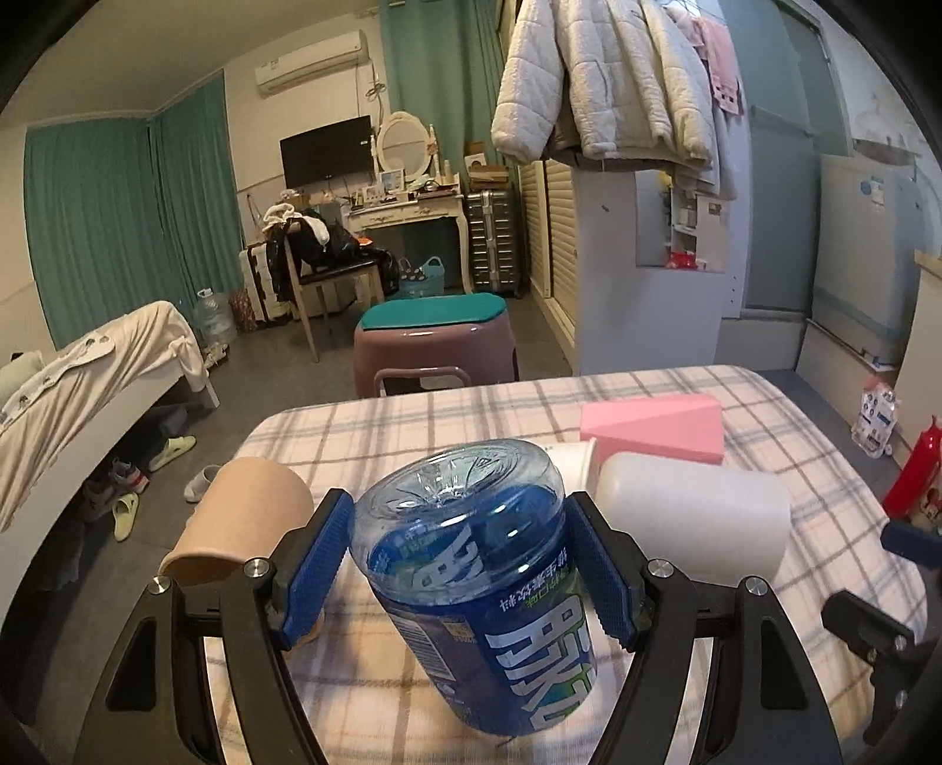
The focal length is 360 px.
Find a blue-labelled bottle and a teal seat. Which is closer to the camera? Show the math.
Blue-labelled bottle: at (459, 545), depth: about 8.4 cm
Teal seat: at (482, 306), depth: about 72.4 cm
Comparison: 8.4 < 72.4
Closer to the camera: blue-labelled bottle
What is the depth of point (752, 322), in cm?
111.0
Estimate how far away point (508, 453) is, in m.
0.110
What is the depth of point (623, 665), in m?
0.130
